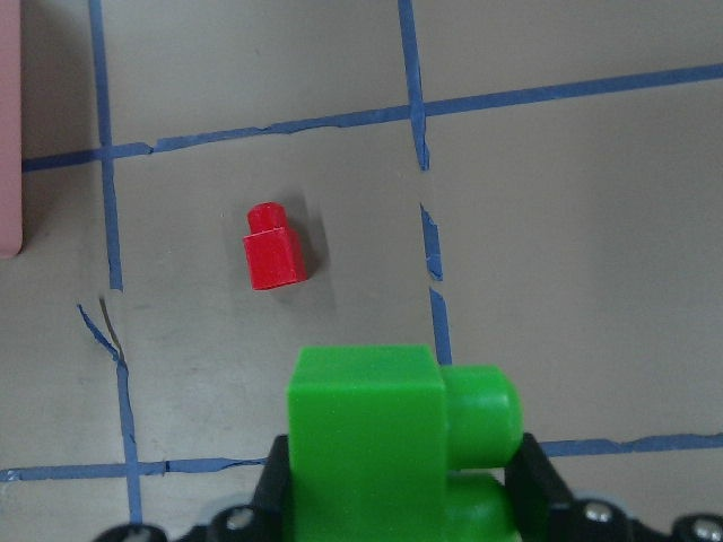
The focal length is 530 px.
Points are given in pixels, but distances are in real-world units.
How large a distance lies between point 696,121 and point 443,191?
171 mm

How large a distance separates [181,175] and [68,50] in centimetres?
13.8

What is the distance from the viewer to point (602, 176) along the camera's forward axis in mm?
352

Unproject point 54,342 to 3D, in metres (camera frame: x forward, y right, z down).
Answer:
(0.403, -0.238, 0.055)

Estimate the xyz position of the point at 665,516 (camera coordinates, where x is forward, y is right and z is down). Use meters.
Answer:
(0.342, 0.198, 0.161)

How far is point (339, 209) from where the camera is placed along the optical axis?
0.376 m

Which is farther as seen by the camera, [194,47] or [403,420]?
[194,47]

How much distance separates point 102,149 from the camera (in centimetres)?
40.1

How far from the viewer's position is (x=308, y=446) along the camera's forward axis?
124mm

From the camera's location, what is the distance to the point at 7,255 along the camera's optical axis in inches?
15.65

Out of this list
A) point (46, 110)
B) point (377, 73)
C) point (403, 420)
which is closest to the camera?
point (403, 420)

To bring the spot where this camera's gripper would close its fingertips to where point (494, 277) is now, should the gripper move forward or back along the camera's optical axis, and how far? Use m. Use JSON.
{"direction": "forward", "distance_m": 0.200}

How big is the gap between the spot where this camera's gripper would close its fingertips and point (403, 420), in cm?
4.3

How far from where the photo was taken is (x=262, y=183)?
0.384 m

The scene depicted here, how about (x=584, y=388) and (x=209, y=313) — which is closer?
(x=584, y=388)

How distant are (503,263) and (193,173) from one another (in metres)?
0.234

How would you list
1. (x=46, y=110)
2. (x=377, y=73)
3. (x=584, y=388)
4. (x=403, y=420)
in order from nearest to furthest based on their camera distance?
(x=403, y=420)
(x=584, y=388)
(x=377, y=73)
(x=46, y=110)

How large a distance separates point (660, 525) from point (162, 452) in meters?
0.349

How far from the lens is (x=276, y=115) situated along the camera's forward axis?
0.383 meters

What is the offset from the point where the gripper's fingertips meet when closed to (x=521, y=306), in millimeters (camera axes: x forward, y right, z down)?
(197, 95, -33)

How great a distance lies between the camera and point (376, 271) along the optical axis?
0.371 m

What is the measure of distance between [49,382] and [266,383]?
0.568 ft

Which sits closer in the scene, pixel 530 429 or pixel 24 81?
pixel 530 429

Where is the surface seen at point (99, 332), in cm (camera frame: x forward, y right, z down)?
(39.8, -20.0, 4.7)

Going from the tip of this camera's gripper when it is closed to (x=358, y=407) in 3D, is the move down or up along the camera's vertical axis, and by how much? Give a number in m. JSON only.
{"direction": "up", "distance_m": 0.026}

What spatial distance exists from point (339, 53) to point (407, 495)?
32.9cm

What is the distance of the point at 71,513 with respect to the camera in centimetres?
39.9
